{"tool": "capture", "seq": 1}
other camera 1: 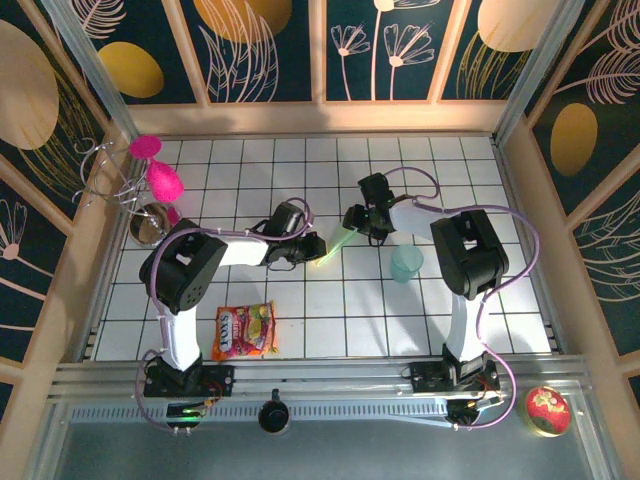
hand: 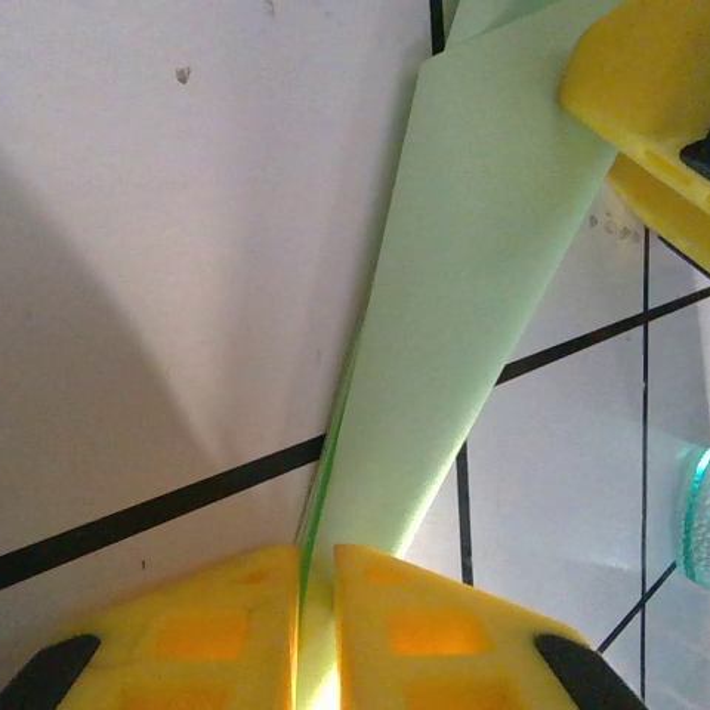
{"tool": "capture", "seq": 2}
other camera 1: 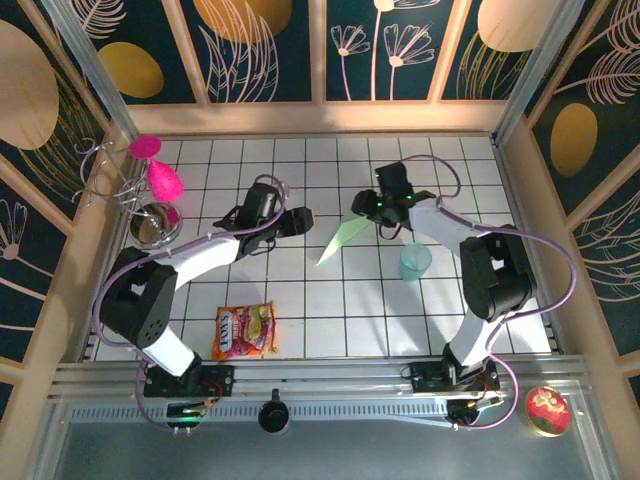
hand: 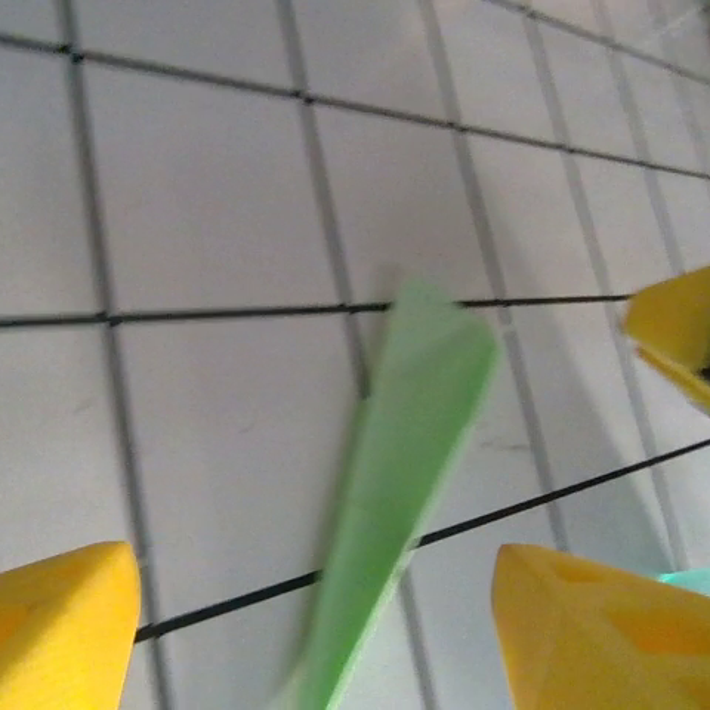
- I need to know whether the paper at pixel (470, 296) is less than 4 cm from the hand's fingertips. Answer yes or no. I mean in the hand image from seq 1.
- no
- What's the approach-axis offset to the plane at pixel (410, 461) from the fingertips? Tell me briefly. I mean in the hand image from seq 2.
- 13.3 cm forward.
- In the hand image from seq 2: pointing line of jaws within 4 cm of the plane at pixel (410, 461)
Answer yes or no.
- no
